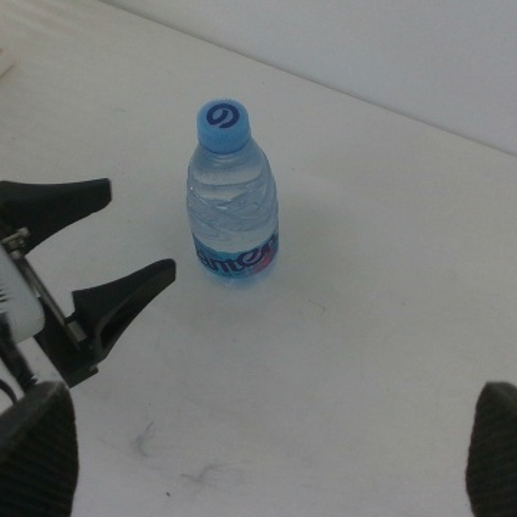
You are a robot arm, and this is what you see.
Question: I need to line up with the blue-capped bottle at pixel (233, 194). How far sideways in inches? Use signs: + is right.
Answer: -0.4

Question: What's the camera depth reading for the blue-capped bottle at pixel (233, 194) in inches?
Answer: 16.0

